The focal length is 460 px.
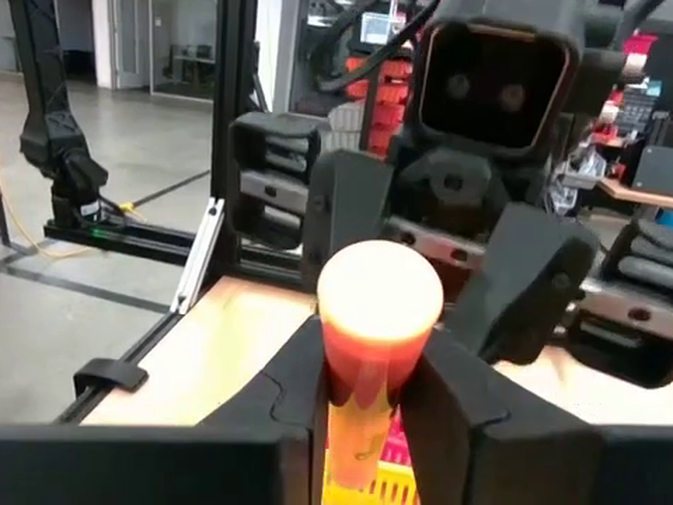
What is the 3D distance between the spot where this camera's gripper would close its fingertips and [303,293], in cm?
48.8

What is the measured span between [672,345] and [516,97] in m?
0.10

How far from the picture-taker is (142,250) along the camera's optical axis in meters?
0.62

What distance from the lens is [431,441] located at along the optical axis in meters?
0.08

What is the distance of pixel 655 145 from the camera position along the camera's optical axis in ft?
6.31

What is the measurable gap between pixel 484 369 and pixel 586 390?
49.5cm

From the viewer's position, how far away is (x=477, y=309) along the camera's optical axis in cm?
13.2

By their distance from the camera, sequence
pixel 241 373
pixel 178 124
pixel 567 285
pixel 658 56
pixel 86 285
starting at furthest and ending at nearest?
1. pixel 178 124
2. pixel 658 56
3. pixel 86 285
4. pixel 241 373
5. pixel 567 285

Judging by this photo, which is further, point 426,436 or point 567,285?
point 567,285

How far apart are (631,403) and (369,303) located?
0.53 metres

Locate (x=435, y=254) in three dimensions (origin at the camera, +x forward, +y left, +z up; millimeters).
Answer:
(173, -37, -1)

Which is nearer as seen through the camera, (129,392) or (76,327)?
(129,392)

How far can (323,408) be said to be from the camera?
7.4 cm

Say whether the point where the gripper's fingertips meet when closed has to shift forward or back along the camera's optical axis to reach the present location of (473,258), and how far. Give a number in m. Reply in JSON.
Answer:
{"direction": "forward", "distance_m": 0.058}

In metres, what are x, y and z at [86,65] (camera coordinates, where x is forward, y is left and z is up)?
(5.373, 3.066, 2.293)

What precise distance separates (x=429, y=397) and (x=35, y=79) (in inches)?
27.92

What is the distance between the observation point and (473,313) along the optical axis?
131mm

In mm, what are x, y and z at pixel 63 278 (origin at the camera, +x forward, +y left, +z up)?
(2111, 1316, -125)

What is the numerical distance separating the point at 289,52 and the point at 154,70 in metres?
1.61

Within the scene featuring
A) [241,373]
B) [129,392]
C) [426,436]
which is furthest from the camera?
[241,373]

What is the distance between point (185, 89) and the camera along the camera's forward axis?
17.550 feet

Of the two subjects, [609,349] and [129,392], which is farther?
[129,392]

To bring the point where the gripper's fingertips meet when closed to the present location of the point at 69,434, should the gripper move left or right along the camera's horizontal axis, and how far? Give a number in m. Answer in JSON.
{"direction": "left", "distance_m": 0.026}

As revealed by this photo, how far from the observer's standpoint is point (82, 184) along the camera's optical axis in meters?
0.63

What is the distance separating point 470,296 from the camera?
0.14 m

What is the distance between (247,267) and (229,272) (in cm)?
2.6

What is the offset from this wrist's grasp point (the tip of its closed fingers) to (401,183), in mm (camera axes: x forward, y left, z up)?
(65, -20, 45)
